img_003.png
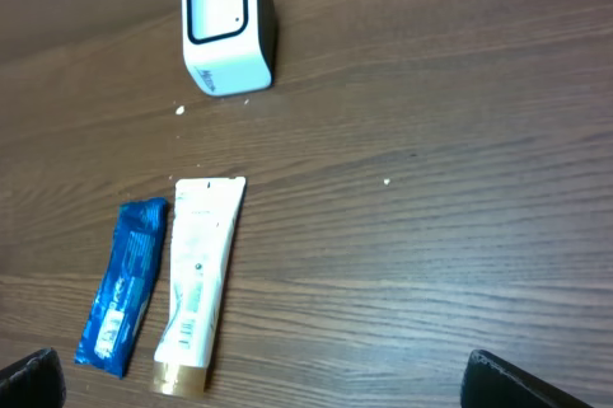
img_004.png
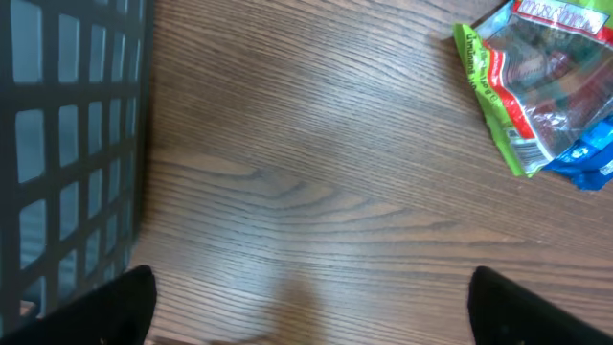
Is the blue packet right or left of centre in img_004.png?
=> right
